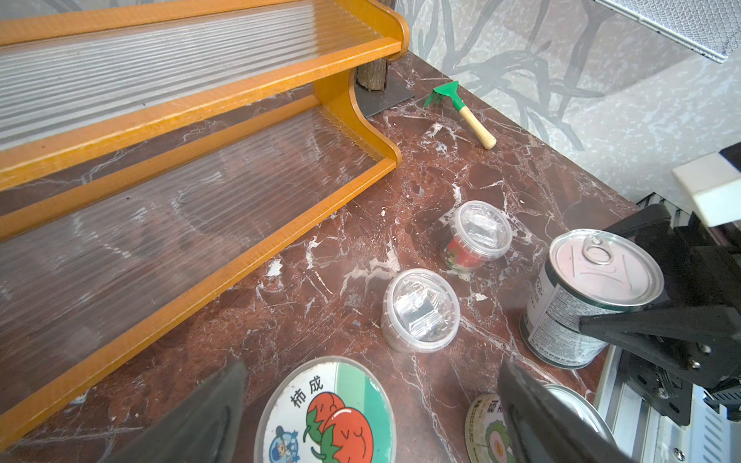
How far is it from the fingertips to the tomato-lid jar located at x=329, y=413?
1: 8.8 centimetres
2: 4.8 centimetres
1
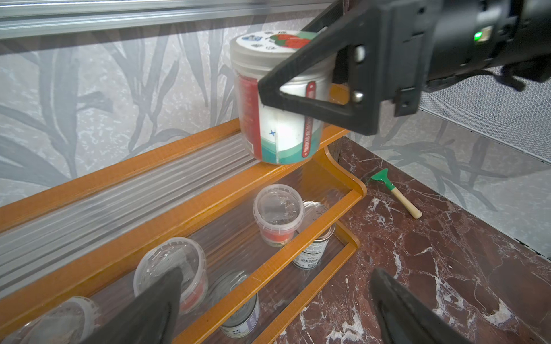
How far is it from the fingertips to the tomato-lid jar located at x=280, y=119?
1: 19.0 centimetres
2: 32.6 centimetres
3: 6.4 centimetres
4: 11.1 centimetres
4
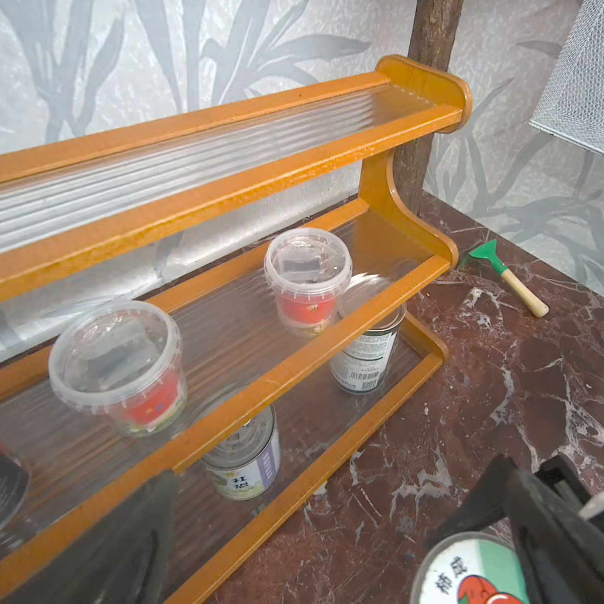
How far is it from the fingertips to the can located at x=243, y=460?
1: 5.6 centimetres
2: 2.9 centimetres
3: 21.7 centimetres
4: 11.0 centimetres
3
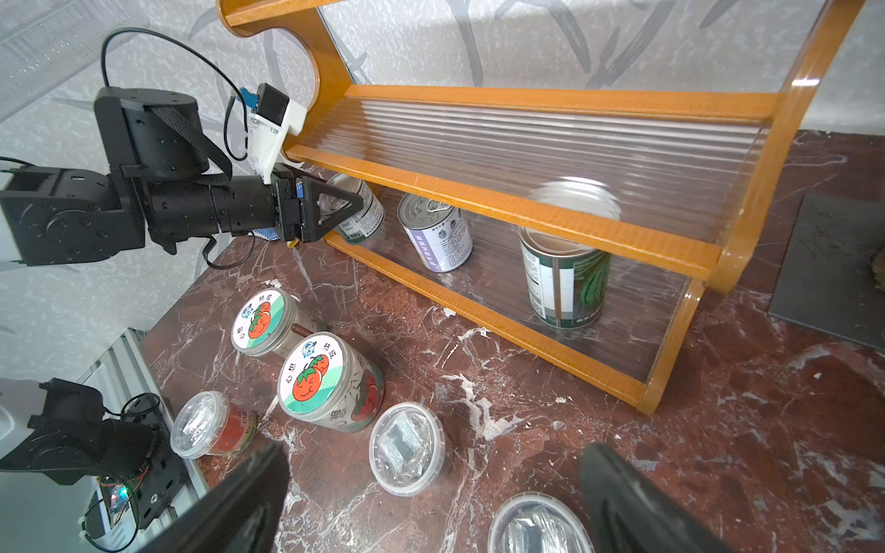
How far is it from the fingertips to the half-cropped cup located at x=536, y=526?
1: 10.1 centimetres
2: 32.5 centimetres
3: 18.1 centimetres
3
